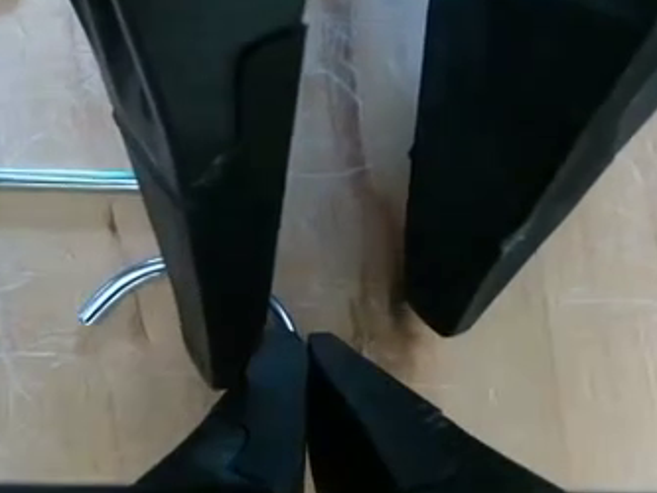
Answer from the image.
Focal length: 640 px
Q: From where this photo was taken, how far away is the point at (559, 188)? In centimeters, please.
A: ~9.2cm
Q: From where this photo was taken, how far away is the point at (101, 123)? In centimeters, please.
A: ~11.2cm
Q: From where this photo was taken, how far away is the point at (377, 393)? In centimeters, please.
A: ~8.0cm
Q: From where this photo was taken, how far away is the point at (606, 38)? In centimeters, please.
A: ~8.1cm
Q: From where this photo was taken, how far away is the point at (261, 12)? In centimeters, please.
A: ~6.2cm
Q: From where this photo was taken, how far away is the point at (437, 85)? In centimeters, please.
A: ~10.0cm
